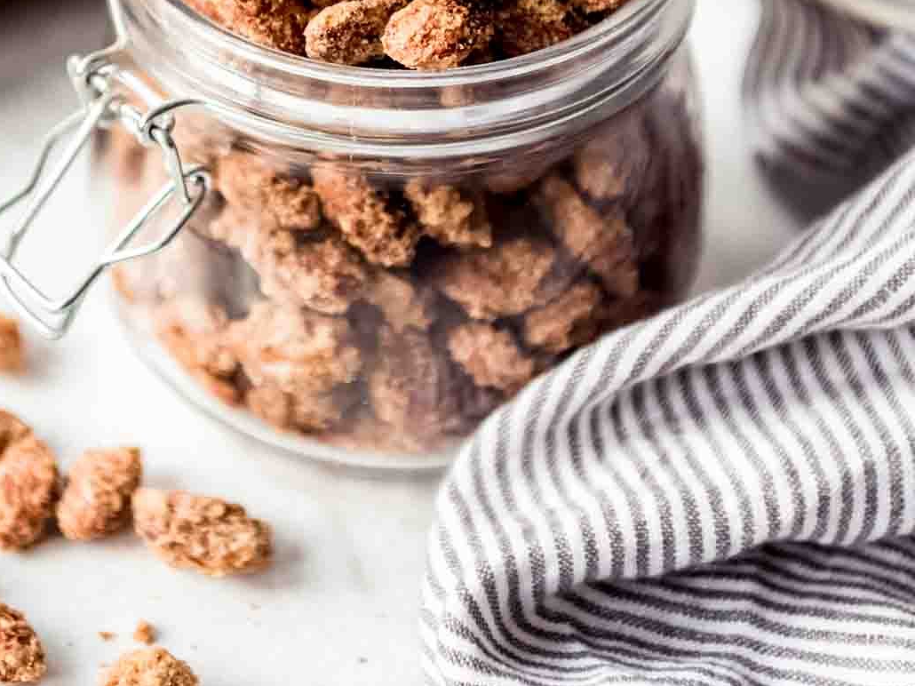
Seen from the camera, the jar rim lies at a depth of 427 mm.
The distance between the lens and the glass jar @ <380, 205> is 438 mm.
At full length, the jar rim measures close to 94 mm.
